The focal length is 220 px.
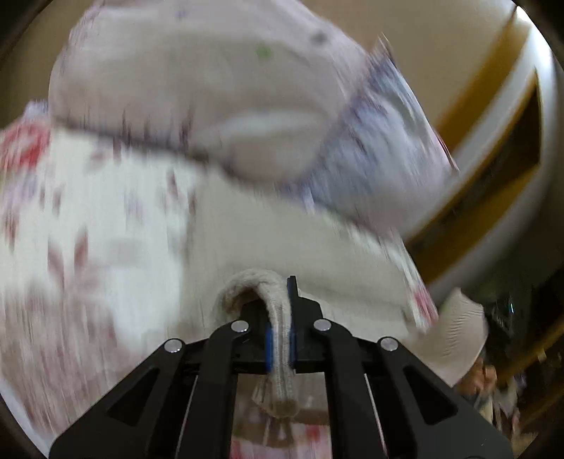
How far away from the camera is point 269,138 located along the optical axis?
0.967ft

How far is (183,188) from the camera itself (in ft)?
0.88

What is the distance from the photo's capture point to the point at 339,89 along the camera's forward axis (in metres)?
0.29

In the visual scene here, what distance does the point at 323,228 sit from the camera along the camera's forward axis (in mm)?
422

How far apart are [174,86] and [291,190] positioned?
263 mm

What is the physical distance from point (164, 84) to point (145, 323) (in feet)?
0.91

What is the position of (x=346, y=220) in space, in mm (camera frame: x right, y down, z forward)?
(151, -27, 486)

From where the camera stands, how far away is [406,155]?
407 millimetres

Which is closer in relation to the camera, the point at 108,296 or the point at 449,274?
the point at 108,296

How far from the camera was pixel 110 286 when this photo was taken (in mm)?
138

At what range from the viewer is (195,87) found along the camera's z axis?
0.725 ft

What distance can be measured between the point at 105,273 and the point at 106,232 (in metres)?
0.04

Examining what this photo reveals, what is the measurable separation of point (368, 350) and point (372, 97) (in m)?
0.43

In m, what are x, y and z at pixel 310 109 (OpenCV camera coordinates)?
(0.044, -0.187, 0.293)

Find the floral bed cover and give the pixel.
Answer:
(88, 230)

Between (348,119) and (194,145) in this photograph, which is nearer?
(194,145)

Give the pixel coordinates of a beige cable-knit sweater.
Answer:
[300,244]

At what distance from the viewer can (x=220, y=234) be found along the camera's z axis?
253 mm
